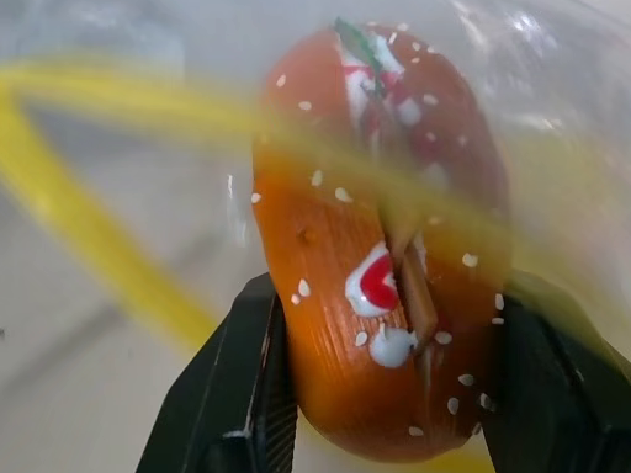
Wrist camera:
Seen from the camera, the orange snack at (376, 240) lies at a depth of 6.6 cm.
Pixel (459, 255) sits 6.8 cm from the camera.
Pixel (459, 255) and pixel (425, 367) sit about 1.6 cm from each other.
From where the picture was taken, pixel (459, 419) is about 7.0 cm away.
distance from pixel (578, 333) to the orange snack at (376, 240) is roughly 3.1 cm
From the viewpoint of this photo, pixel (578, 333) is 6.6 cm away.
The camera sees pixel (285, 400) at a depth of 7.0 cm.
